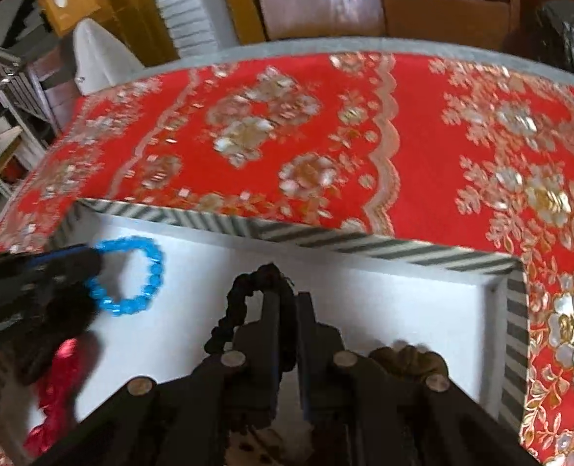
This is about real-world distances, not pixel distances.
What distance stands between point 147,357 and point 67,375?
0.07 metres

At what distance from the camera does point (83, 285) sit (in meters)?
0.18

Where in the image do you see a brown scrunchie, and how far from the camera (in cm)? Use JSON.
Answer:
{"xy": [407, 361], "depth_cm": 12.3}

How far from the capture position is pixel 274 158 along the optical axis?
248mm

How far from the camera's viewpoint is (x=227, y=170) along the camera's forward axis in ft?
0.83

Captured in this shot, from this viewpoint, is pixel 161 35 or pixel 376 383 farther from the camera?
pixel 161 35

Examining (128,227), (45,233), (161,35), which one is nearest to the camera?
(128,227)

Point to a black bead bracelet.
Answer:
[240, 310]

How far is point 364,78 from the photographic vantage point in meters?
0.30

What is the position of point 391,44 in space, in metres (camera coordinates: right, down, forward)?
(0.151, -0.267, 0.347)

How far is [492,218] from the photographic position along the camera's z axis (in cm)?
17.3

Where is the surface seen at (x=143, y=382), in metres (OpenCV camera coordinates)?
(-0.037, 0.039, 0.064)

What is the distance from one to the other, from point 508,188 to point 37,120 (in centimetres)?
264.7

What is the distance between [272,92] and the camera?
315 mm

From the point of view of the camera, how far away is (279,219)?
21.0 centimetres

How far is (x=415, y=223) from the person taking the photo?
0.19 metres

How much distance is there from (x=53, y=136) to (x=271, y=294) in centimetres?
254.4

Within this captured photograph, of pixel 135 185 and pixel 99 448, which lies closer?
pixel 99 448

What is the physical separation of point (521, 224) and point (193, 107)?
1.192 ft
